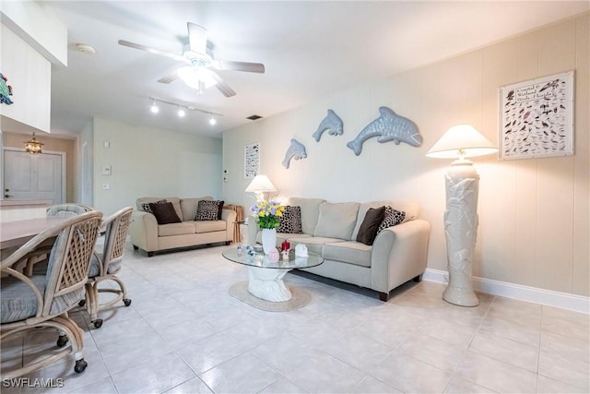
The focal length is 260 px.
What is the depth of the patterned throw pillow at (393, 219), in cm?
275.7
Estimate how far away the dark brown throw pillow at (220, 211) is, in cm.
502.7
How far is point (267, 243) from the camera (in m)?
2.557
